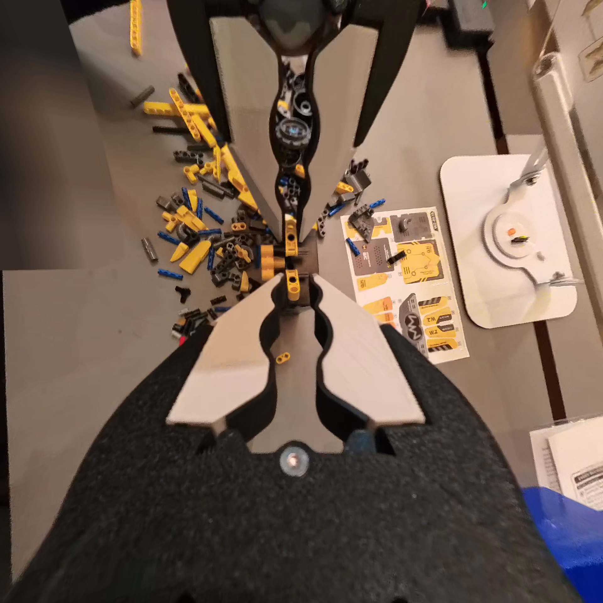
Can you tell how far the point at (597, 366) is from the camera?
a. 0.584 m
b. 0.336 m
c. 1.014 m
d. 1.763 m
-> b
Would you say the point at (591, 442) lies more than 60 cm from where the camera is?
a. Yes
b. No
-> b
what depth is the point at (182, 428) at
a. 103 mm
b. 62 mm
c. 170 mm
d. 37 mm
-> b
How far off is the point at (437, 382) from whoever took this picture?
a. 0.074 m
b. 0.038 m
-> a
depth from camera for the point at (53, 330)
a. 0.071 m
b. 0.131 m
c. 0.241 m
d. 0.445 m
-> c
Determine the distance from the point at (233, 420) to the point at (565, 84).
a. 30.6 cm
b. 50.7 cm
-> a
